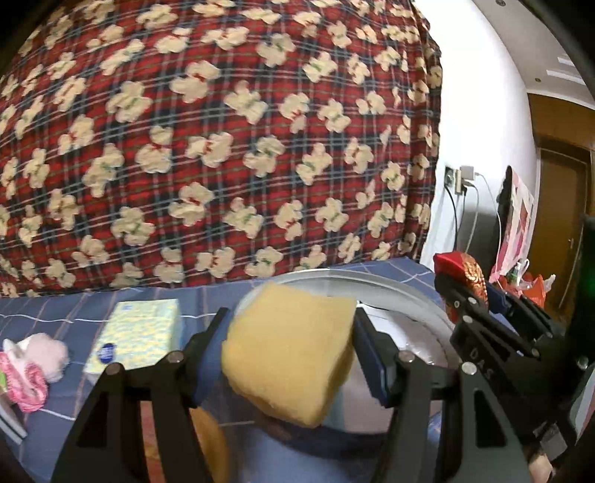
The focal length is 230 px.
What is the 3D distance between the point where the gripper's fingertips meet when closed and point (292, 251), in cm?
34.6

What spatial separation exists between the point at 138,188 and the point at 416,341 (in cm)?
47.7

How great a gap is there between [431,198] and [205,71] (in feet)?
2.057

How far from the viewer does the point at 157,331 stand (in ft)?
0.663

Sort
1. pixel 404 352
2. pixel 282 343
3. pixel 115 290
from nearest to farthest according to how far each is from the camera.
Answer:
pixel 404 352
pixel 282 343
pixel 115 290

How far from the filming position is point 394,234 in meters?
0.577

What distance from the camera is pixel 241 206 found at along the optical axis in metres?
0.393

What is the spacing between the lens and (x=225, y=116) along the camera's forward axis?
31.1 centimetres

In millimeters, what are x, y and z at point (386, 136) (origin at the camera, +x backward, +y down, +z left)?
(-439, -272, -218)

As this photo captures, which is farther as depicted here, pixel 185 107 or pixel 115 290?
pixel 115 290

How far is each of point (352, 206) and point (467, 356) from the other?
428 millimetres

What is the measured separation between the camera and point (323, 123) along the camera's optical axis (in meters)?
0.395

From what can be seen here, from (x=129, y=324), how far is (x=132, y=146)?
0.852 feet

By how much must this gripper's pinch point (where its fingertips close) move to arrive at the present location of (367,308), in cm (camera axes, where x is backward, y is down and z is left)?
(-22.2, 5.5, -12.6)

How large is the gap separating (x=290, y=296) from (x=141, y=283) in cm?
37.0

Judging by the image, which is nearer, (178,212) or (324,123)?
(178,212)

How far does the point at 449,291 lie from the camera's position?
140mm

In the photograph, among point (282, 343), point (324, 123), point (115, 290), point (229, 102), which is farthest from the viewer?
point (324, 123)

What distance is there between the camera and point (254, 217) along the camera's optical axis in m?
0.413

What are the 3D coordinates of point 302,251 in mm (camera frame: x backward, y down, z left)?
(-484, -6, -25)

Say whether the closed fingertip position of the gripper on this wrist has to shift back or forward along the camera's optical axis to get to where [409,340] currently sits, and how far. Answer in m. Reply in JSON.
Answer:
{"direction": "forward", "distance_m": 0.145}

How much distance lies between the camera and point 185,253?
0.380 m

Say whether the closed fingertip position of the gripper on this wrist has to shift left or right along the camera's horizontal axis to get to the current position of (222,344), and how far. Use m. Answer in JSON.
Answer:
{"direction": "left", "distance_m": 0.032}

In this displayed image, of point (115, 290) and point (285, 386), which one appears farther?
point (115, 290)

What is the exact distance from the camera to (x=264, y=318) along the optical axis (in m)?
0.111

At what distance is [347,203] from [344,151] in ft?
0.376

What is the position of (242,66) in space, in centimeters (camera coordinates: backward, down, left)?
(-27.6, -31.2, 8.0)
